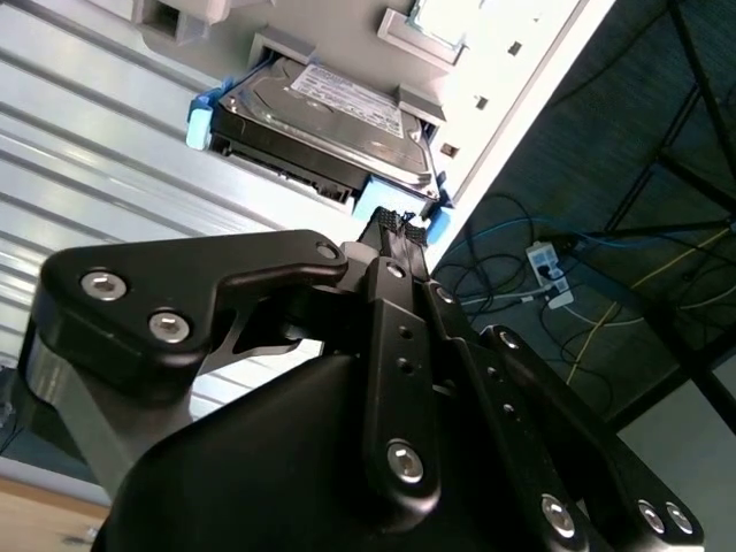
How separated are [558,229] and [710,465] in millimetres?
851

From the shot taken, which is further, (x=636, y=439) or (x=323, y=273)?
(x=636, y=439)

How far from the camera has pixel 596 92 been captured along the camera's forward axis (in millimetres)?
1058

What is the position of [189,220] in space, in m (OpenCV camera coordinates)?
(-0.148, -0.045, 0.381)

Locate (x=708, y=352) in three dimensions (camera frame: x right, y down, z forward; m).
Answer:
(0.924, 0.212, 1.212)

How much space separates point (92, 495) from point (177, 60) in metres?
0.927

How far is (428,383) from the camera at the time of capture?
0.275 ft

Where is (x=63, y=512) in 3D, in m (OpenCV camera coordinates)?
(-0.582, 0.459, 0.866)

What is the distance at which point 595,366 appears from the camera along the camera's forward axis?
1524 mm

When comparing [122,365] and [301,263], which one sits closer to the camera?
[122,365]

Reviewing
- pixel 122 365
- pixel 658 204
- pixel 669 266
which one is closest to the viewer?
pixel 122 365

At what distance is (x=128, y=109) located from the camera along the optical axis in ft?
1.089

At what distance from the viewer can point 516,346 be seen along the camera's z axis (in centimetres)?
11.7

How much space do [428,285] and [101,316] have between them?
84mm

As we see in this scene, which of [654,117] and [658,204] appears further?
[658,204]

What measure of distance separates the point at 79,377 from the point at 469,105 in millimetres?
309

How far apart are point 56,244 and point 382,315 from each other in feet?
1.349

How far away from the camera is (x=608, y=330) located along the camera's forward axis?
4.702 feet

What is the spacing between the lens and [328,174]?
0.192 m

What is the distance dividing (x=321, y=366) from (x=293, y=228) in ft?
1.004

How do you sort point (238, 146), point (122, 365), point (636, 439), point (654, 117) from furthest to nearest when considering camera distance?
point (636, 439) → point (654, 117) → point (238, 146) → point (122, 365)

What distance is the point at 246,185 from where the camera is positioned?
0.362 m

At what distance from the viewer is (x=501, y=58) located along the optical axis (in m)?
0.304
